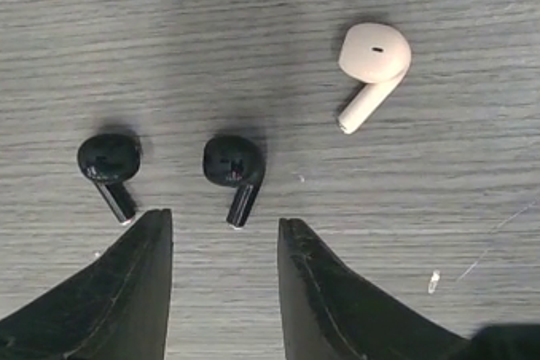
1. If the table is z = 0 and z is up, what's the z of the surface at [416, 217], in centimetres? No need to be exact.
0 cm
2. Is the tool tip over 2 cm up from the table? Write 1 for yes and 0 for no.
1
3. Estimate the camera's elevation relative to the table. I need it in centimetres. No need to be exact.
17 cm
